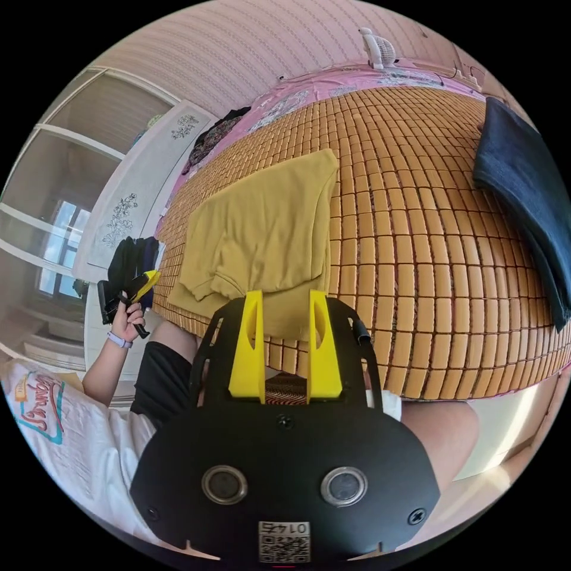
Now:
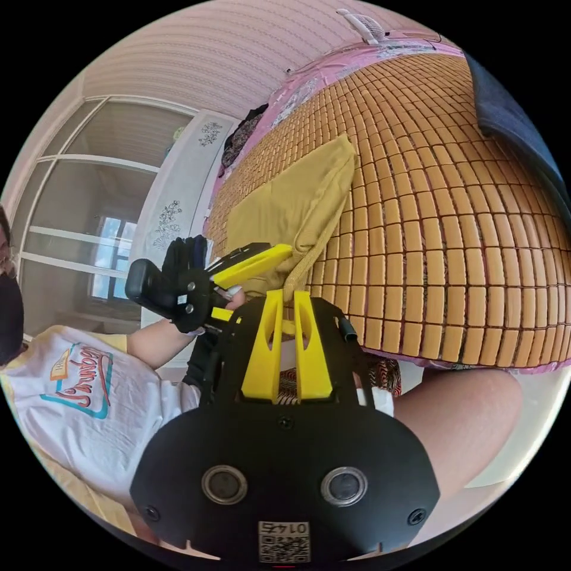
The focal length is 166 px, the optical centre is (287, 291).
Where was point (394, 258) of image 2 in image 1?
[364, 300]
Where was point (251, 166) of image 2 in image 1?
[219, 169]
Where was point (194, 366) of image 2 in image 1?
[141, 391]
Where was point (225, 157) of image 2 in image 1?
[193, 154]
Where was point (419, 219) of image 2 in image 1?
[395, 264]
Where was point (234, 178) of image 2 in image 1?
[198, 179]
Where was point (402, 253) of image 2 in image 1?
[374, 296]
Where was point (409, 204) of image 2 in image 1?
[386, 245]
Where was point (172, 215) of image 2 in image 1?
[126, 209]
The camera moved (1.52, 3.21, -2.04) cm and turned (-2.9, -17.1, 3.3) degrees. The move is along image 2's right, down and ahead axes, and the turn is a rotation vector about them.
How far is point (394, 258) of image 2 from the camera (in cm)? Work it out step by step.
Same point in image 1: (364, 300)
Lens distortion: too large to triangulate
Estimated depth: about 16.0 cm
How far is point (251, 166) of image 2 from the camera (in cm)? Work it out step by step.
Same point in image 1: (219, 169)
Lens distortion: too large to triangulate
Estimated depth: about 56.2 cm
